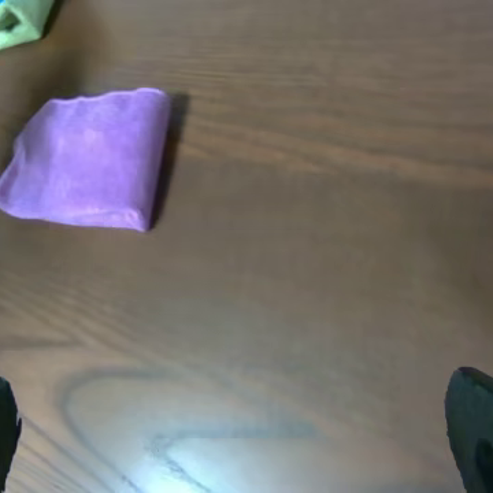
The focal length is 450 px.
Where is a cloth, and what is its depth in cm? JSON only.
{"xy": [80, 177], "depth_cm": 38.2}
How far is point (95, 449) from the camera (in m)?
0.328
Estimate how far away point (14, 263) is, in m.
0.424
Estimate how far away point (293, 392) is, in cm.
29.1
